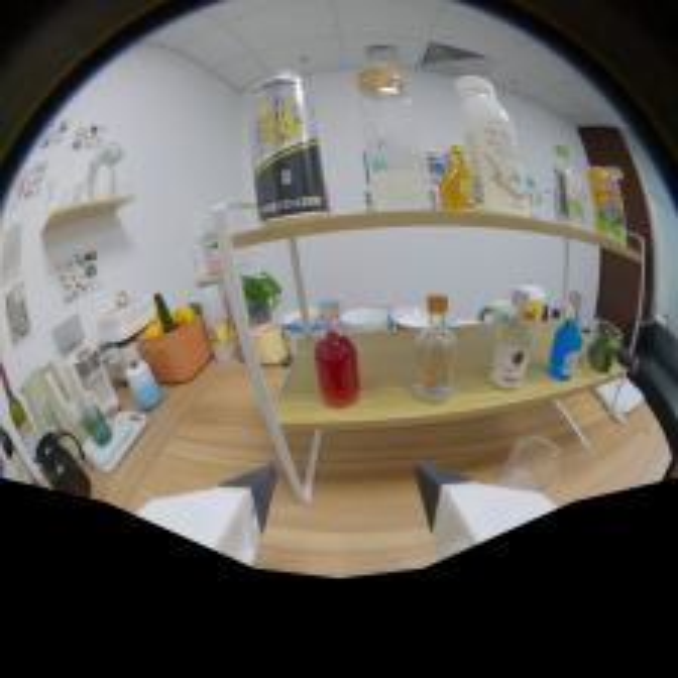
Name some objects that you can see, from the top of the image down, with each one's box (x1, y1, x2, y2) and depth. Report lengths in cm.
clear glass bottle: [357, 67, 430, 212]; 15.7 cm
black silver can: [251, 73, 327, 224]; 15.8 cm
small yellow bottle: [439, 145, 475, 209]; 25.2 cm
two-tier wooden rack: [212, 203, 645, 502]; 32.2 cm
green potted plant: [239, 269, 281, 324]; 136.4 cm
white bottle: [200, 285, 236, 363]; 64.4 cm
clear glass bottle: [490, 291, 533, 390]; 20.8 cm
clear glass bottle: [412, 294, 457, 403]; 21.1 cm
red liquid bottle: [315, 303, 360, 406]; 22.3 cm
orange basket: [136, 315, 212, 384]; 58.3 cm
clear drinking glass: [493, 436, 563, 493]; 19.4 cm

